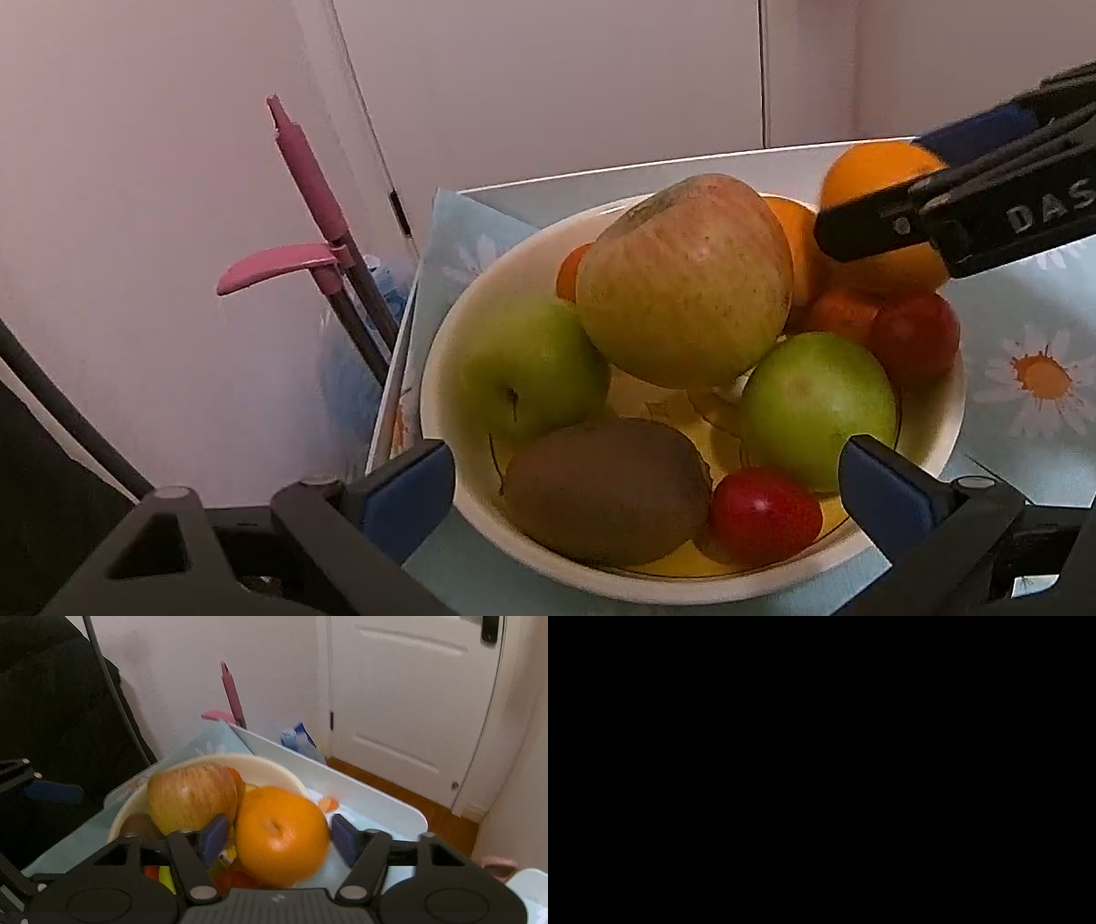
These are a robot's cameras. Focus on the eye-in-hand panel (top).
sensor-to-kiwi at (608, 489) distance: 8 in
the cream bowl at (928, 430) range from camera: 8 in
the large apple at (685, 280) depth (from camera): 7 in
